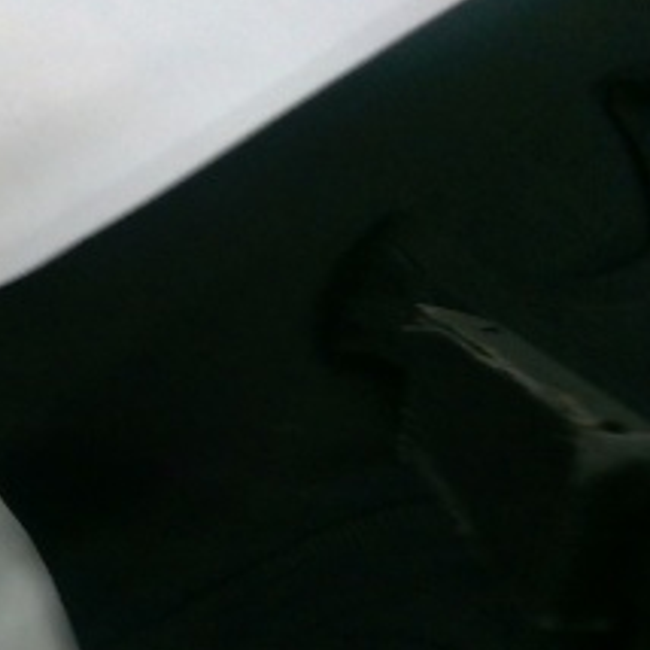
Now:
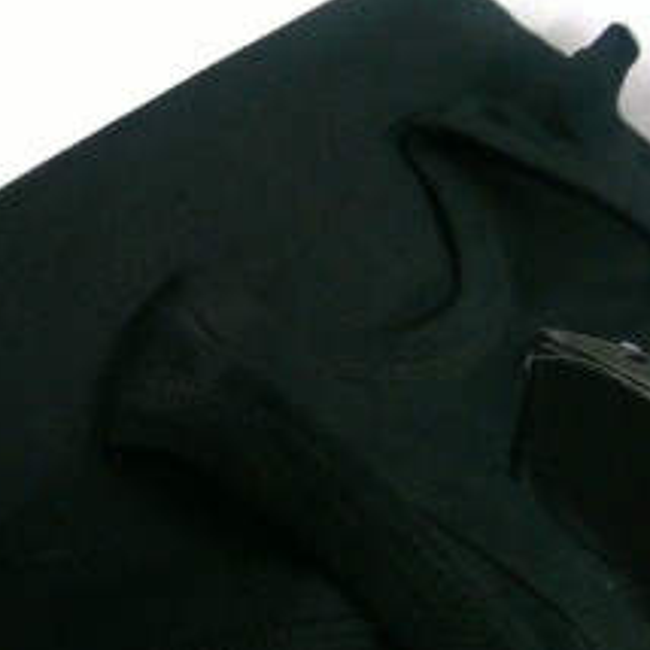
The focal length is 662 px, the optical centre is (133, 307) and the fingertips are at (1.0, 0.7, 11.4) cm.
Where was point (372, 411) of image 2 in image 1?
[559, 342]
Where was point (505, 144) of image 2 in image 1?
out of view
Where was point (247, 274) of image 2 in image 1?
[448, 220]
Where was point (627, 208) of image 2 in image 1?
out of view
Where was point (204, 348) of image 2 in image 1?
[413, 278]
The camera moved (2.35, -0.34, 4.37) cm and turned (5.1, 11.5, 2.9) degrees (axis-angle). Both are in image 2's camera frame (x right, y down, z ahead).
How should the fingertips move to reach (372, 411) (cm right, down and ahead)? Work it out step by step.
Same point in image 1: (559, 342)
Lens distortion: small
Corrected for the turn = (559, 342) rotated by (-5.1, -11.5, -2.9) degrees = (395, 379)
Parallax in y = 379 - 411 = -32 px
Pixels from centre = 379 - 307 = 72 px
Depth = (focal length * move down - pixels from centre * move ahead) / parallax = (662 * (-0.34) - 72 * 4.37) / (-32) = (-225.08 - 314.64) / (-32) = -539.72 / (-32) = 16.9 cm
Right of the camera = (x - centre x) * depth / focal length = (372 - 133) * 16.9 / 662 = 6.1 cm
Down from the camera = (y - centre y) * depth / focal length = (411 - 307) * 16.9 / 662 = 2.7 cm
Offset = (right, down, depth) - fingertips = (6.1, 2.7, 16.9) - (1.0, 0.7, 11.4) = (5.1, 2.0, 5.5) cm
Between the fingers? no
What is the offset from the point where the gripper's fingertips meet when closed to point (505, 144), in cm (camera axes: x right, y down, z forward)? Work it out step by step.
Same point in image 1: out of view, so can't triangulate
Depth by eye: about 23.1 cm
Right of the camera = (x - centre x) * depth / focal length = (505 - 133) * 23.1 / 662 = 13.0 cm
Down from the camera = (y - centre y) * depth / focal length = (144 - 307) * 23.1 / 662 = -5.7 cm
Offset = (right, down, depth) - fingertips = (13.0, -5.7, 23.1) - (1.0, 0.7, 11.4) = (12.0, -6.4, 11.7) cm
Between the fingers? no
